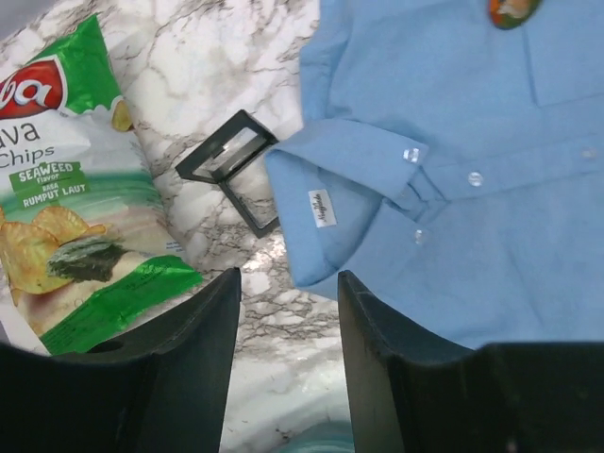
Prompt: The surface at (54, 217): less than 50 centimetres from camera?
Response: yes

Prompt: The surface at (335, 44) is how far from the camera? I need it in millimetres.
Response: 328 millimetres

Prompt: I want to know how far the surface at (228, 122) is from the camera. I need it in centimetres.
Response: 26.7 centimetres

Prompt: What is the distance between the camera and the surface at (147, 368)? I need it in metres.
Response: 0.062 metres

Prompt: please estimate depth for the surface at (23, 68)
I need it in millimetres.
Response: 285 millimetres

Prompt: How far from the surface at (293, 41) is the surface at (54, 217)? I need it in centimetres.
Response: 24.8 centimetres

